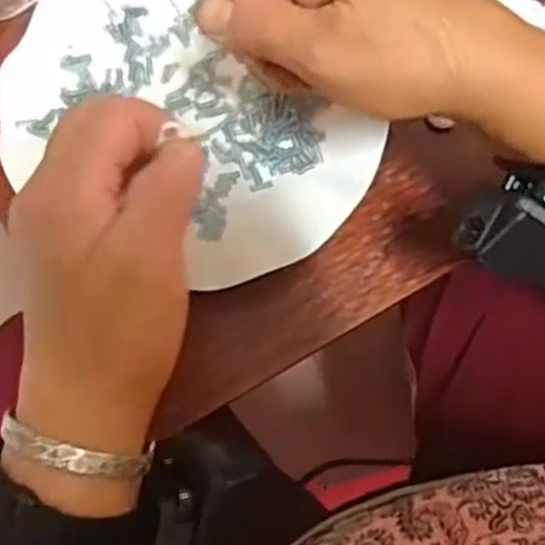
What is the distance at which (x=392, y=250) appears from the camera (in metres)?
0.370

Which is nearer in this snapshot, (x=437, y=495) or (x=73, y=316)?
(x=73, y=316)

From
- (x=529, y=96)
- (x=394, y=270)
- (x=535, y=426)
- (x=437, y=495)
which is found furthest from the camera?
(x=535, y=426)

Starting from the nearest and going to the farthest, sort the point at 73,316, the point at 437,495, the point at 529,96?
the point at 73,316, the point at 529,96, the point at 437,495

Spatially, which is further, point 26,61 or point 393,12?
point 26,61

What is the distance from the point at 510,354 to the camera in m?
0.465

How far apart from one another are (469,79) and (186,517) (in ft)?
0.607

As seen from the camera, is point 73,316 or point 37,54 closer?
point 73,316

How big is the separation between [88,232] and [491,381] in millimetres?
316

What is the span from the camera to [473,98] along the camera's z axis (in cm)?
26.3

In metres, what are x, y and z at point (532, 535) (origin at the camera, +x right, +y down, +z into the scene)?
(0.089, 0.090, 0.268)

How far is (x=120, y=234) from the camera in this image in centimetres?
24.1

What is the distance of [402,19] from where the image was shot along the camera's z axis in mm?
256

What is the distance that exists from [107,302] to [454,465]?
322 mm

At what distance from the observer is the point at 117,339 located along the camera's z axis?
241mm

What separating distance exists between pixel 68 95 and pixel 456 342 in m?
0.281

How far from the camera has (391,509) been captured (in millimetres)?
334

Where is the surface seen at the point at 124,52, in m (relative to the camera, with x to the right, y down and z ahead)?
(-0.077, -0.115, 0.378)

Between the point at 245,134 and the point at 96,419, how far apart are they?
17.7 centimetres

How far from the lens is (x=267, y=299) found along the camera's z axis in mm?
353

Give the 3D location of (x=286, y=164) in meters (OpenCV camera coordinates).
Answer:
(0.007, -0.053, 0.365)

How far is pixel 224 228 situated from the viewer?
0.352 metres

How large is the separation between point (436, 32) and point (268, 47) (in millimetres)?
61
